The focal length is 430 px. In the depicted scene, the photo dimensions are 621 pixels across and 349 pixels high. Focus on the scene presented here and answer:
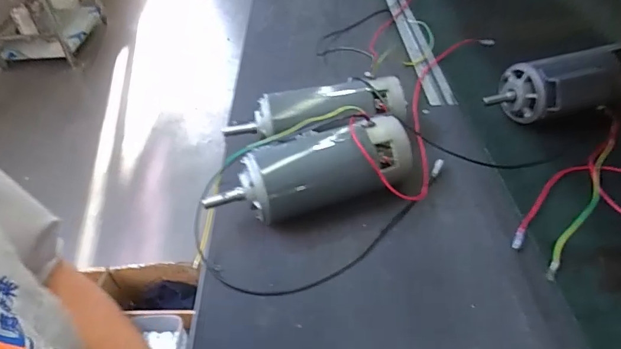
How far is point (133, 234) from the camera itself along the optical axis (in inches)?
69.05

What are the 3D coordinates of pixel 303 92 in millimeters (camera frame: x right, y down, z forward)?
(-9, -106, 553)

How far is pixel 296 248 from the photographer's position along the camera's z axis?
464 mm

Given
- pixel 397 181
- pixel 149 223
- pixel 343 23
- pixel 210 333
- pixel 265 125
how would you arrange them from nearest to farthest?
pixel 210 333 < pixel 397 181 < pixel 265 125 < pixel 343 23 < pixel 149 223

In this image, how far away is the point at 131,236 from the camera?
175.3cm

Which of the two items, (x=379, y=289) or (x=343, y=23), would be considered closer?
(x=379, y=289)

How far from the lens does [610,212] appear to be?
480 millimetres

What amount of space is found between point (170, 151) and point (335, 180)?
4.895ft

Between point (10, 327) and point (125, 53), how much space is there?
2.599m

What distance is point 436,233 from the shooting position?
1.537 ft

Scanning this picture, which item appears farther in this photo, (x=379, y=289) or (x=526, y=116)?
(x=526, y=116)

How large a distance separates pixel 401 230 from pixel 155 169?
1.549 m

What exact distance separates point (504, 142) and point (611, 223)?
0.150m

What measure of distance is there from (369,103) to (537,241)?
24.7cm

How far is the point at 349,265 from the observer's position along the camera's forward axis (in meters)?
0.447

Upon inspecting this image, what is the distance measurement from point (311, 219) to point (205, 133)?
4.966 ft

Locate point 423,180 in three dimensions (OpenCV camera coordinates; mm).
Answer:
(137, 7, 520)

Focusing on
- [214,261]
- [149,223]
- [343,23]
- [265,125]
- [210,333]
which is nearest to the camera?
[210,333]

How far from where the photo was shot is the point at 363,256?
45.5cm

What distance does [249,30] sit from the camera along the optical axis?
36.03 inches

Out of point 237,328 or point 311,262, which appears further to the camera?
point 311,262

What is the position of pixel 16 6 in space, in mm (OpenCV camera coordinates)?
(-1572, -899, 2290)

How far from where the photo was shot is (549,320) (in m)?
0.384
